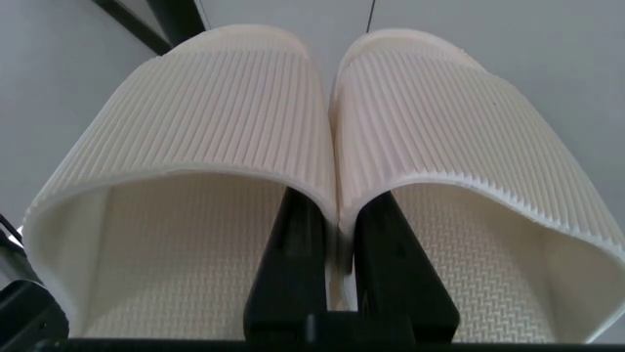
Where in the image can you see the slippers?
(195, 137)

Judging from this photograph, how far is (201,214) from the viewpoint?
0.139 metres

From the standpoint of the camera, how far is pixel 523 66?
0.396 meters

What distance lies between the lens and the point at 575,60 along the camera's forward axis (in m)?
0.375
